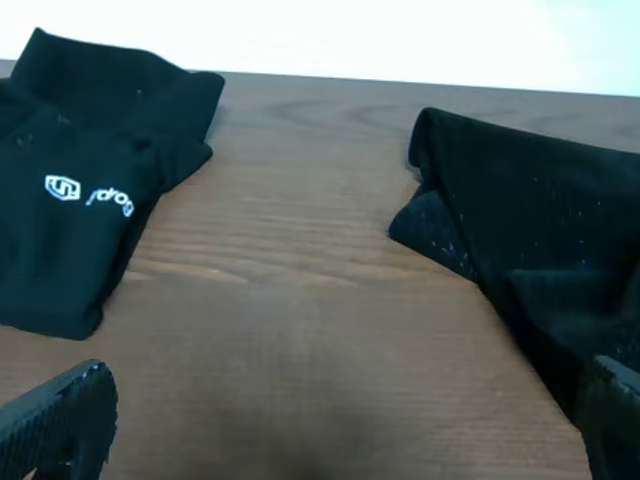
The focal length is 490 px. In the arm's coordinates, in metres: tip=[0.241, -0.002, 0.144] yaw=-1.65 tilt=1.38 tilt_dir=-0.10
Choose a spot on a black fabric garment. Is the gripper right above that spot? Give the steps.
Black fabric garment: at (15, 178)
Spot straight below the gripper: below the image
Error right in the image ~ -0.208 m
Error up in the image ~ 0.217 m
Image right, in the arm's axes = (cos(yaw), sin(yaw)) = (cos(-1.65), sin(-1.65)) = (-0.079, -0.997)
Image up, in the arm's axes = (-sin(yaw), cos(yaw)) = (0.997, -0.079)
Move = error right * image right + error up * image up = -0.208 * (-0.079, -0.997) + 0.217 * (0.997, -0.079) = (0.233, 0.190) m
Target = tip + move = (0.241, -0.002) + (0.233, 0.190) = (0.474, 0.188) m
Length of the move = sqrt(0.233**2 + 0.190**2) = 0.301 m
Lined up (within 0.02 m)? 0.301 >= 0.02, so no
